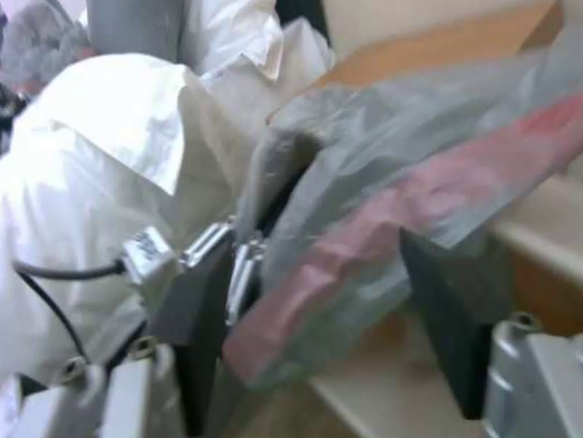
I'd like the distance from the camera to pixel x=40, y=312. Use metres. Around 0.456 m
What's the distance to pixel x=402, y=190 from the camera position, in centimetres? Around 16.1 cm
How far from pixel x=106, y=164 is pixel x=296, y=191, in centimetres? Around 43.6 cm
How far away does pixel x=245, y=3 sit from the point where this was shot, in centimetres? Around 75.4 cm
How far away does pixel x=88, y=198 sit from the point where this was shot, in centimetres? Around 50.9 cm
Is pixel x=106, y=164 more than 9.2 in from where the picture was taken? Yes
